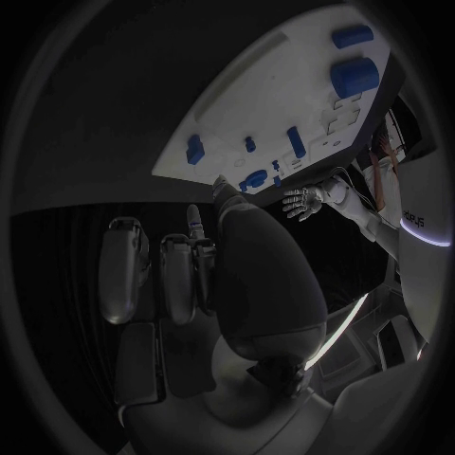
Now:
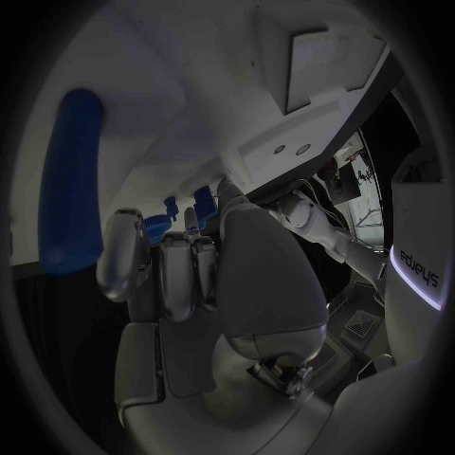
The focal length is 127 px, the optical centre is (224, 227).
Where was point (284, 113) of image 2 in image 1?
[326, 135]
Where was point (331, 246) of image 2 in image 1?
[363, 225]
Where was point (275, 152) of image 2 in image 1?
[322, 145]
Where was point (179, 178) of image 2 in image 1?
[285, 151]
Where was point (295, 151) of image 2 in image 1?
[332, 144]
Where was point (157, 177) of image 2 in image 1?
[280, 149]
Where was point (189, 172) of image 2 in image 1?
[289, 150]
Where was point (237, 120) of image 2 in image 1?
[311, 133]
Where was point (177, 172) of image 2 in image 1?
[286, 149]
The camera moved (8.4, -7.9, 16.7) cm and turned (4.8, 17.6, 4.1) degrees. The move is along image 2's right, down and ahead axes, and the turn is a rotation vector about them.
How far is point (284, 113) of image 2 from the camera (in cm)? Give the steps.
Same point in image 1: (326, 135)
Lens distortion: too large to triangulate
Depth by eye ≈ 5.2 cm
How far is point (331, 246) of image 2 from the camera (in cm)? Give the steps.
Same point in image 1: (363, 225)
Lens distortion: too large to triangulate
Depth by eye ≈ 41.0 cm
